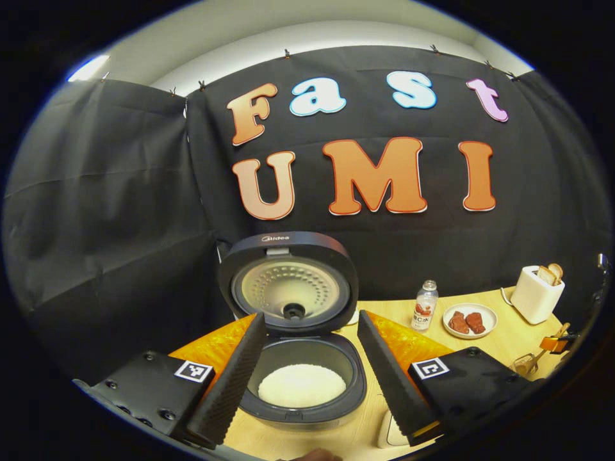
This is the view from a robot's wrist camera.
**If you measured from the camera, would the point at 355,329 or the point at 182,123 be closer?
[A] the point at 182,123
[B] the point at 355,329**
B

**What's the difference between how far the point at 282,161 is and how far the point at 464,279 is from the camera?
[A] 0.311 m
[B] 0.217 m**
B

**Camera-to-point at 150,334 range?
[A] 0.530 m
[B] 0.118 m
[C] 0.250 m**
A

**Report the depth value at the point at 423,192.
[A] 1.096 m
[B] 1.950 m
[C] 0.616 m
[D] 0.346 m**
C

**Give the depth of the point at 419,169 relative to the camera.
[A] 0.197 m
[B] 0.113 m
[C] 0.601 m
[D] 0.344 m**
C

